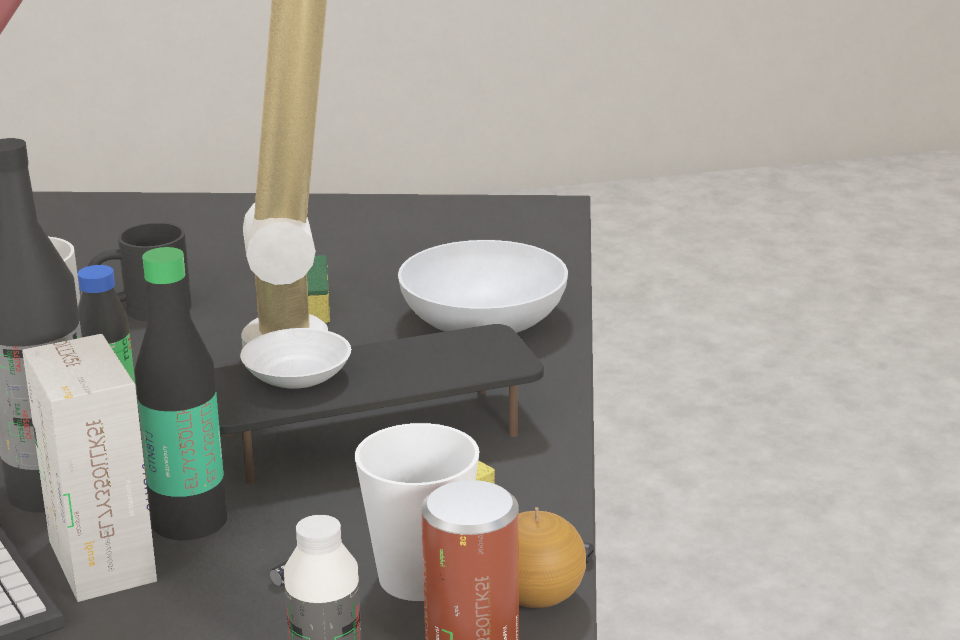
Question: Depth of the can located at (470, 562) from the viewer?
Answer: 1.14 metres

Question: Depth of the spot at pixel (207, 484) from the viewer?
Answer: 1.33 metres

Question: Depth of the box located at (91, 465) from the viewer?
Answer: 1.23 metres

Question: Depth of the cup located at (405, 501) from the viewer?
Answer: 1.21 metres

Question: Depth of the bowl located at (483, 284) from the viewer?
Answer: 1.74 metres

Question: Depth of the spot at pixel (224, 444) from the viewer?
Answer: 1.48 metres

